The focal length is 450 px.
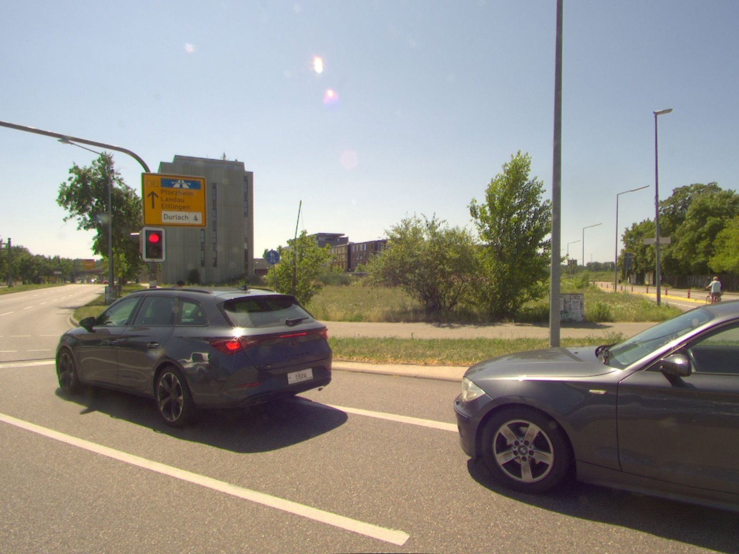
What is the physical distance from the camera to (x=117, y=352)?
18.3 ft

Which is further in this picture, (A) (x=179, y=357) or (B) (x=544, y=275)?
(B) (x=544, y=275)

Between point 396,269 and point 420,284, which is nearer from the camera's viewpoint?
point 420,284

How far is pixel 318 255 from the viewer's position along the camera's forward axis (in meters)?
21.4

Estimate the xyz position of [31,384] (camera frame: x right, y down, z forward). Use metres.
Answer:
(-5.15, 1.58, 7.06)

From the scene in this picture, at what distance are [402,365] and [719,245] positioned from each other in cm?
6078

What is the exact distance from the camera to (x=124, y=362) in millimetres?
5443

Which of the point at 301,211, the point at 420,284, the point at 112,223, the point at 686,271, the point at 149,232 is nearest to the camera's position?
the point at 420,284

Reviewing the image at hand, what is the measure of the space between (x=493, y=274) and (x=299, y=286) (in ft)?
28.3

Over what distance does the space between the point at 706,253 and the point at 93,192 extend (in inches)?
2596

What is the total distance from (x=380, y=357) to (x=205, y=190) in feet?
28.3

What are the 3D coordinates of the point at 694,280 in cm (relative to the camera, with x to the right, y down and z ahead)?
(4656, 49, 6353)

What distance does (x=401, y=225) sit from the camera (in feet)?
57.5

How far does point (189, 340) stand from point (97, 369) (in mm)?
2010

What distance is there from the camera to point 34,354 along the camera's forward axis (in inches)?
408

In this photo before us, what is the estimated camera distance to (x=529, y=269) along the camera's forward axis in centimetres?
1771

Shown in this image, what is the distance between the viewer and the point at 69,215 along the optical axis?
114ft

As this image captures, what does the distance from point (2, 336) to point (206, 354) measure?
43.6 ft

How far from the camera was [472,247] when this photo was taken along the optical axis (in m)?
19.5

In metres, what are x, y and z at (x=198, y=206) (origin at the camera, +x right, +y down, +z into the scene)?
(-5.21, -2.06, 14.05)

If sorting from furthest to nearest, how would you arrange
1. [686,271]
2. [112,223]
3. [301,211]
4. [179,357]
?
[686,271], [112,223], [301,211], [179,357]

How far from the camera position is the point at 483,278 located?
16.5 m

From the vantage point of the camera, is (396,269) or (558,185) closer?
(558,185)
